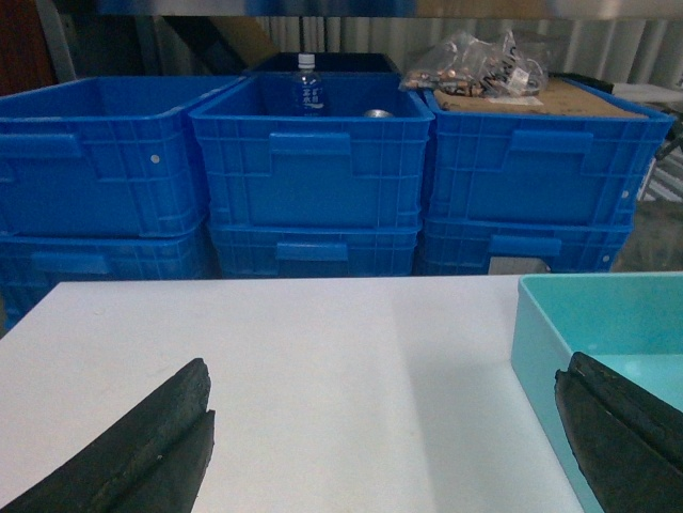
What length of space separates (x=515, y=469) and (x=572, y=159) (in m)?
0.44

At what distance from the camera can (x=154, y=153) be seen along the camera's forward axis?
527mm

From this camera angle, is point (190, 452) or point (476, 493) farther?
point (476, 493)

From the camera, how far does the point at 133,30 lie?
1.07 m

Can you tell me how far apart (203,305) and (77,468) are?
1.654 ft

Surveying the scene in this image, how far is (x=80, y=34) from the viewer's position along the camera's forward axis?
0.91 metres

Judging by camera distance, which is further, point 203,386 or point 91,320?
point 91,320

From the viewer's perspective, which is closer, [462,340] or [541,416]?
[541,416]

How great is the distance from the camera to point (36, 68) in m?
0.86

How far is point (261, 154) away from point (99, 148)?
193 millimetres

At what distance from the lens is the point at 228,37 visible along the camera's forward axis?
1268 millimetres

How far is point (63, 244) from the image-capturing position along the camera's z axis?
1.918 feet

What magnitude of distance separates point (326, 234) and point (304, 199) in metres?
0.06

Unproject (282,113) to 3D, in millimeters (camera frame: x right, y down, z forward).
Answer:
(-147, -329, 924)

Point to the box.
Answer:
[555, 322]

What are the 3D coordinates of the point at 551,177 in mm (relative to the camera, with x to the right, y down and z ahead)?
(286, -128, 615)

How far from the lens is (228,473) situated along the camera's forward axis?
346 mm

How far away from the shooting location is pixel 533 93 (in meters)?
0.78
